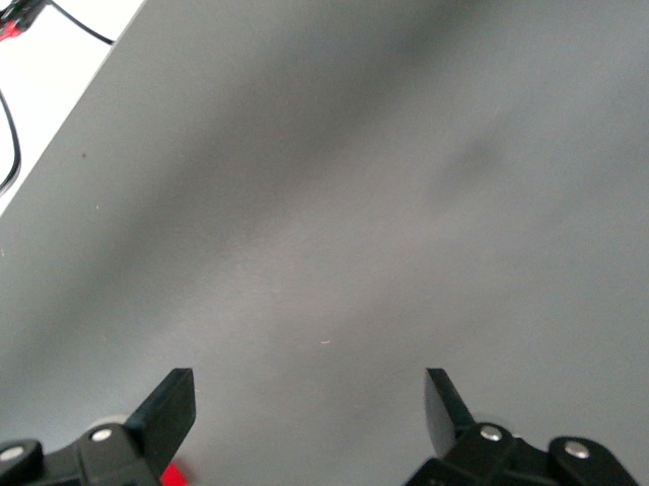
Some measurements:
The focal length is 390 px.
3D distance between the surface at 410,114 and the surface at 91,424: 45 cm
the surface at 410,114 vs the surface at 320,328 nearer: The surface at 410,114
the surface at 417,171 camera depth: 31 cm
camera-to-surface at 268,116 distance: 32 cm
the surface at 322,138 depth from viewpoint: 32 cm
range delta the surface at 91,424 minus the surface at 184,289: 6 cm
